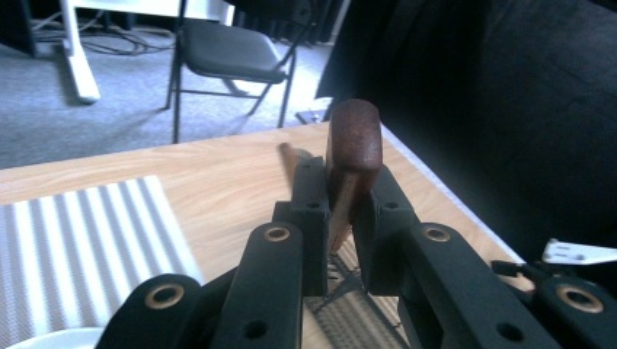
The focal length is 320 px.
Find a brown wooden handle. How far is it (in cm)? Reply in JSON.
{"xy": [354, 156], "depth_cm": 7.7}
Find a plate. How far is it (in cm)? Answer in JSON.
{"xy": [90, 333], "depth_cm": 27.6}
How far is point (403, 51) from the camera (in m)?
1.596
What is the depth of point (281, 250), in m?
0.066
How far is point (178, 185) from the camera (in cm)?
44.7
